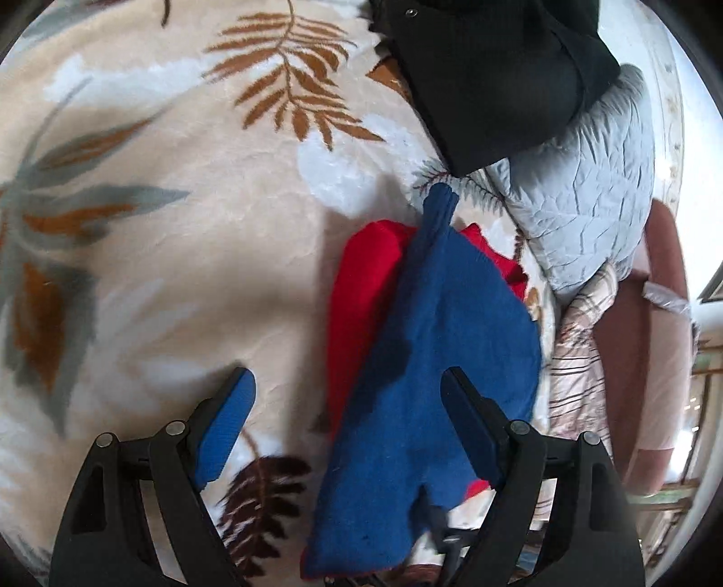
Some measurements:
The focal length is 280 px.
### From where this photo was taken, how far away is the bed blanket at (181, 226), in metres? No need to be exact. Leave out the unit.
0.09

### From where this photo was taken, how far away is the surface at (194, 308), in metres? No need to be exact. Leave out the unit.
0.09

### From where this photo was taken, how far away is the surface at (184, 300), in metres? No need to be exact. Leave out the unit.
0.09

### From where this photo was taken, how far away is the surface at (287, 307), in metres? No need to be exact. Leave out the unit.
0.13

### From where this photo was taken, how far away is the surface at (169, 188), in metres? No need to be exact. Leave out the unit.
0.09

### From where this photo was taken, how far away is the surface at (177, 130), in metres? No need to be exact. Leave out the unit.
0.09

